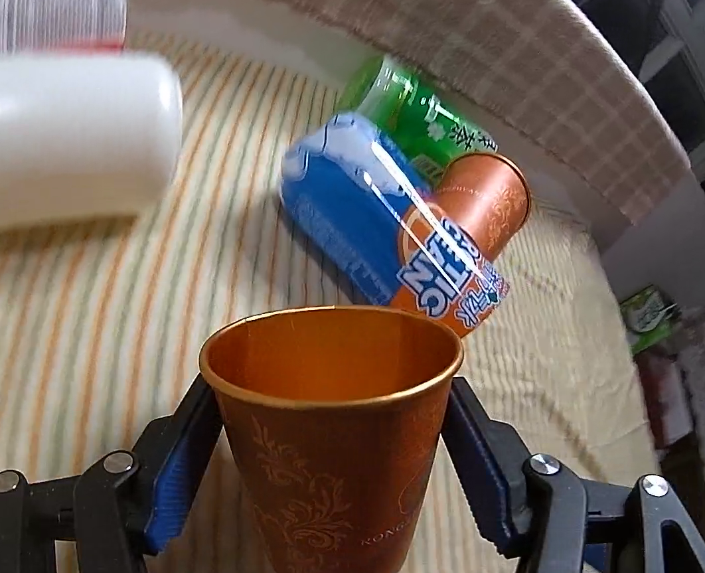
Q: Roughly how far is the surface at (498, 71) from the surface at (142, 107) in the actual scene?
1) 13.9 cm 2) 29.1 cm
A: 2)
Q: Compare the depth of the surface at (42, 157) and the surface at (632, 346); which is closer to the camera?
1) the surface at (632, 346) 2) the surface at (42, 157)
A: 2)
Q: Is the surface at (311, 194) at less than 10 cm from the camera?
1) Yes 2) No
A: 2)
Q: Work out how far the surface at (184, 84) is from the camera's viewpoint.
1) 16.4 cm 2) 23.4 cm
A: 2)
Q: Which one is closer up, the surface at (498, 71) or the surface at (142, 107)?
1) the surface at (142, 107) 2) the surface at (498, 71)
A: 1)
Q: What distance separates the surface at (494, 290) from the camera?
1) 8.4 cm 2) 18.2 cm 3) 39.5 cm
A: 2)
